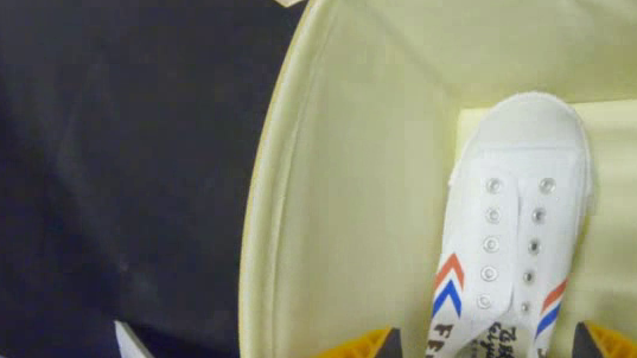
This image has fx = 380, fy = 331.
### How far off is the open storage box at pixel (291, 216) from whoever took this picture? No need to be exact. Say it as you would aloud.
Six inches

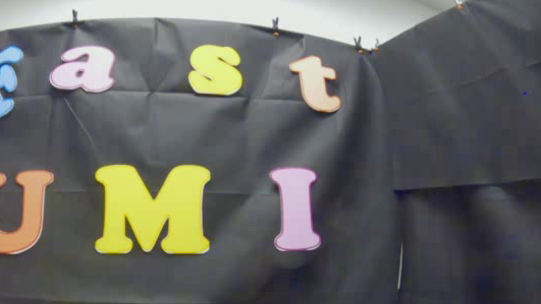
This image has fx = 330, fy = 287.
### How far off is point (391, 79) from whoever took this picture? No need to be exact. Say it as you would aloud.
Forty-seven inches

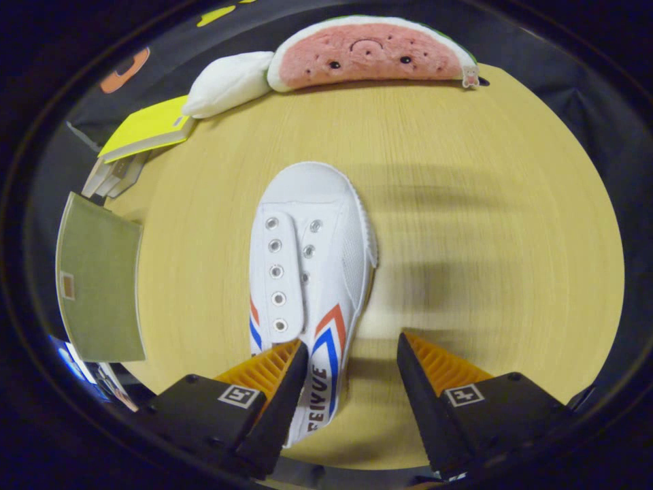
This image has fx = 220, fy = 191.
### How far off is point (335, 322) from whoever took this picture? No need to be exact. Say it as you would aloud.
Five inches

